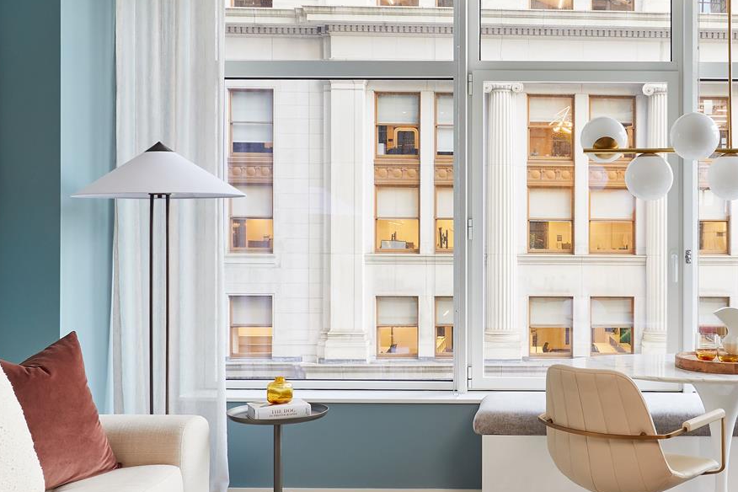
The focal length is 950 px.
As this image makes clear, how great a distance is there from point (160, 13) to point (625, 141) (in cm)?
211

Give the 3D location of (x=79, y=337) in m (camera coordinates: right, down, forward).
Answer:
(-1.15, 0.36, 4.00)

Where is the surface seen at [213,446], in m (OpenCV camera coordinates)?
(-0.66, 0.87, 4.24)

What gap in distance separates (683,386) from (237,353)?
2151 millimetres

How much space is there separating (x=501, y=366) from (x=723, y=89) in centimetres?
169

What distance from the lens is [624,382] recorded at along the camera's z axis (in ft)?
9.23

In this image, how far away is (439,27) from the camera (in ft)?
14.8

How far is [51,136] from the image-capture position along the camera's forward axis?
3.85 meters

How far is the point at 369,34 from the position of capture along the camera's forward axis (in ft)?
15.0

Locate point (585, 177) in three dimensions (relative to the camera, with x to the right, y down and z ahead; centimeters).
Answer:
(104, -33, 443)

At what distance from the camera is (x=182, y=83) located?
426 centimetres

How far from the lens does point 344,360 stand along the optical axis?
15.0 ft

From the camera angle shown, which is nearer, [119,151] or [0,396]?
[0,396]

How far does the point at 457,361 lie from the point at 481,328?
0.20m

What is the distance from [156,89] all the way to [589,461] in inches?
98.0

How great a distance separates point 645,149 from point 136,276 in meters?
2.25

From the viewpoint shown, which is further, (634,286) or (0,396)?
(634,286)

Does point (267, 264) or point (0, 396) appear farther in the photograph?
point (267, 264)

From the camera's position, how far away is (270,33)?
181 inches

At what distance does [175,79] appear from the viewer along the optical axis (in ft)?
14.0

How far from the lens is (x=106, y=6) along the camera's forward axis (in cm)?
428
